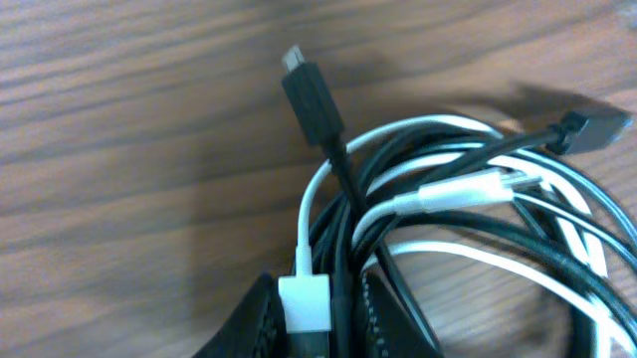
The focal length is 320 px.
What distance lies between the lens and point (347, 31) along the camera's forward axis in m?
0.121

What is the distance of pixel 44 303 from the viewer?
0.109 m

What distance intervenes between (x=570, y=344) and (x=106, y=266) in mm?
170

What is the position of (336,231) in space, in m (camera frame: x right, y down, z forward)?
(0.005, 0.016, 0.102)

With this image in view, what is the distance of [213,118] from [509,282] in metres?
0.124

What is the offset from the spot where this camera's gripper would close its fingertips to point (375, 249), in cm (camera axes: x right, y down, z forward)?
(1.9, -1.1, 1.1)

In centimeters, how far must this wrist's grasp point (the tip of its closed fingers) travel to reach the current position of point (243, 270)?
3.2

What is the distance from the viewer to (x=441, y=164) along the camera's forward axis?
0.110 m

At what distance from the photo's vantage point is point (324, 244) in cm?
10.2

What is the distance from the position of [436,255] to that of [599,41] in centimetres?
10.7

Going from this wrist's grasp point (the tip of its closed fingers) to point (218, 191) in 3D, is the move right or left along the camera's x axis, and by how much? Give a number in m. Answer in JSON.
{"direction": "left", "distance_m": 0.035}

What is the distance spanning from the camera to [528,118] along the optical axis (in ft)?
0.404

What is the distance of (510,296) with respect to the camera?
0.389 ft

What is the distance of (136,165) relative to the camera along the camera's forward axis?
113mm

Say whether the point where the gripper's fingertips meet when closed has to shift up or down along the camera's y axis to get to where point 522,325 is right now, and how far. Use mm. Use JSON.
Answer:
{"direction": "down", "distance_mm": 20}

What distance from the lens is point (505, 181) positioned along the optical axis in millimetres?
107

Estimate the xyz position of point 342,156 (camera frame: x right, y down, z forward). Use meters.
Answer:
(0.006, -0.006, 0.089)

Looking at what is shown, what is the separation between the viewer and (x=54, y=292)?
10.9cm

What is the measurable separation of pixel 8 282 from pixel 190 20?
110 millimetres

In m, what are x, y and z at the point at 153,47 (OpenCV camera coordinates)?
(-0.061, -0.048, 0.116)

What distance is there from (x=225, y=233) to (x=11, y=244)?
0.072 m
